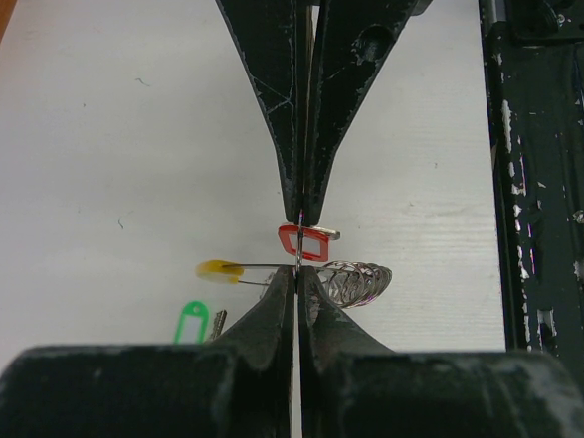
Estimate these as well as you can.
**Question:** Report the depth value at the white counter at column 127, row 164. Report lengths in mm. Reply in plain English.
**Answer:** Seen from the camera, the white counter at column 127, row 164 lies at a depth of 344 mm.

**Question:** I want to know how far the white counter at column 127, row 164 is from the green tag at column 190, row 322. Report lengths in mm. Reply in plain English.
**Answer:** A straight line from the white counter at column 127, row 164 to the green tag at column 190, row 322 would be 150 mm long.

**Question:** does the camera sit more than 200 mm from the green tag at column 190, row 322
True or false?
**Answer:** true

